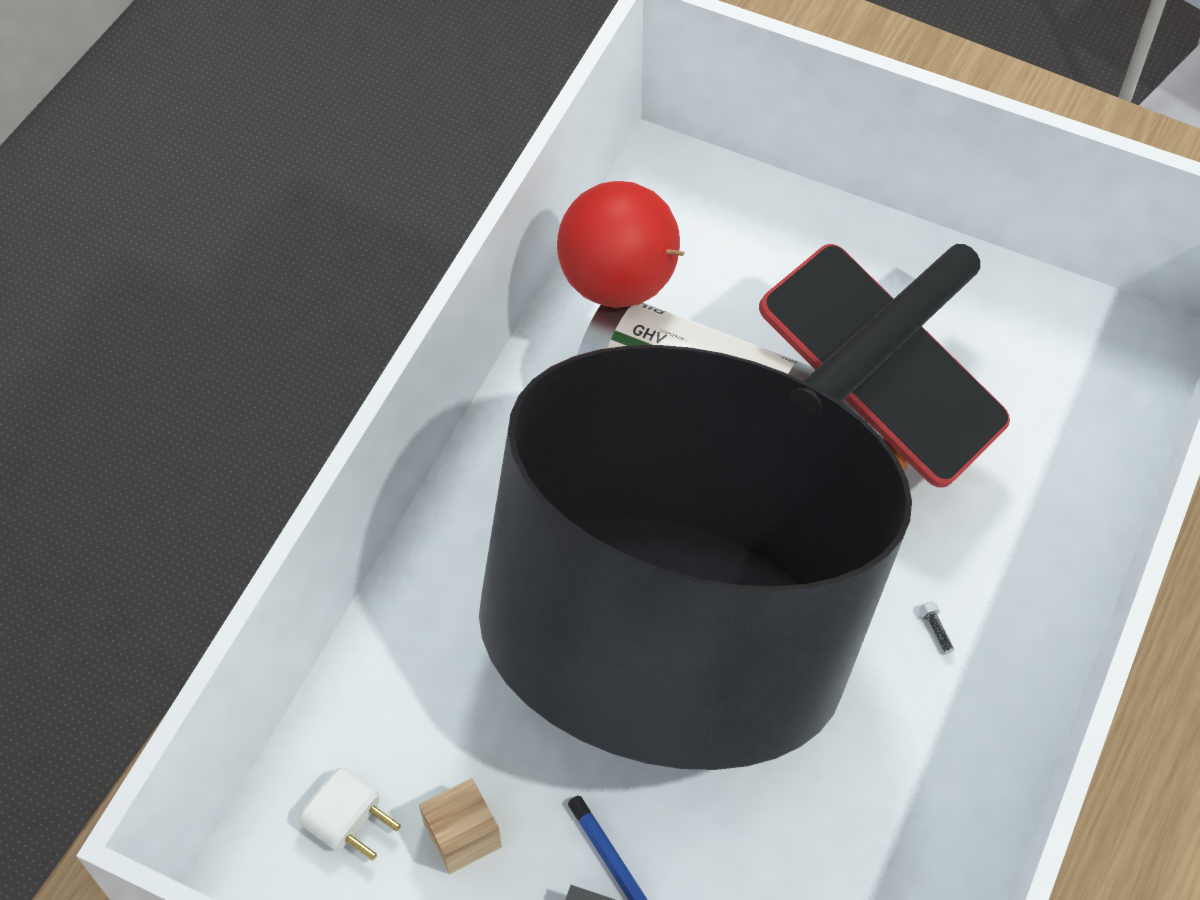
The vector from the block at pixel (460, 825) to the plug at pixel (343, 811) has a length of 6.4 centimetres.
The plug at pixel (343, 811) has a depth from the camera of 94.8 centimetres.
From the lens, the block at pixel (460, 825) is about 93.0 centimetres away.
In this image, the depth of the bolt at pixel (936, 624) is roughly 101.1 centimetres.
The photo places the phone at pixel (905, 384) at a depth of 102.6 centimetres.
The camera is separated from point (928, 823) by 96.0 centimetres.
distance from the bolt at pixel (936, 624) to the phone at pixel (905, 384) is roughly 13.3 centimetres
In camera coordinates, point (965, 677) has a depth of 100.2 centimetres.
